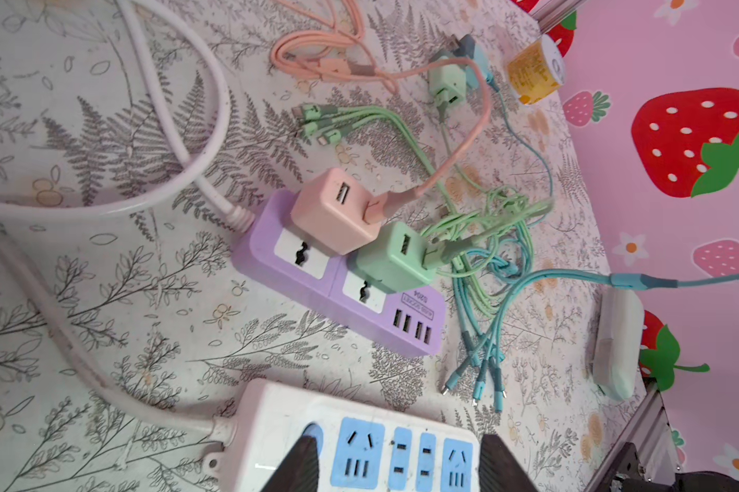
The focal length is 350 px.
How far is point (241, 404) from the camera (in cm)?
19.1
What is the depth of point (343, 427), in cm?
21.0
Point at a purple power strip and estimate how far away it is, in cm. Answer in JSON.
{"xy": [413, 312], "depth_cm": 26.5}
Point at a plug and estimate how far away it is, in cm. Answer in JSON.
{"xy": [330, 206], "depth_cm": 18.1}
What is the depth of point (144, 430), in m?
0.17
